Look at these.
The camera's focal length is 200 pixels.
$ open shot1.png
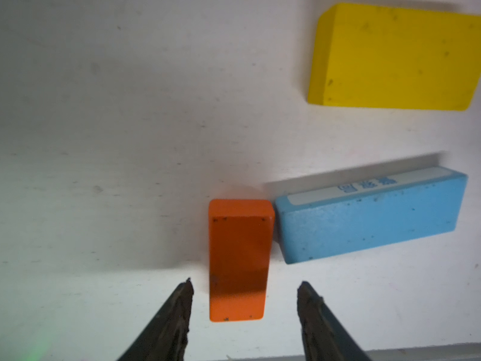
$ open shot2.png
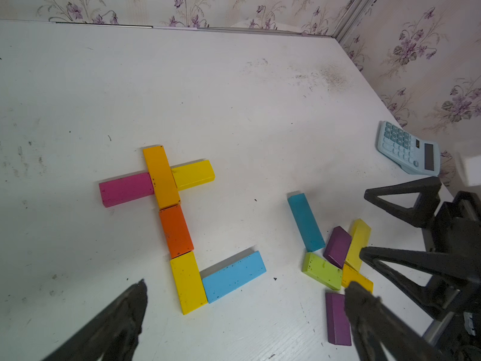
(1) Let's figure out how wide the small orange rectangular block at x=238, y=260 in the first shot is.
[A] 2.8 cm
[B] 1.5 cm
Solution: [A] 2.8 cm
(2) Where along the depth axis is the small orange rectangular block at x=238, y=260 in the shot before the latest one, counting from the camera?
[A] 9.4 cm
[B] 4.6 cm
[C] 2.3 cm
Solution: [A] 9.4 cm
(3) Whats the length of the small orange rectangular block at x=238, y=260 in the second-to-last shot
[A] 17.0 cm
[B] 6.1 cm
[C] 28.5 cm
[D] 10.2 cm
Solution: [B] 6.1 cm
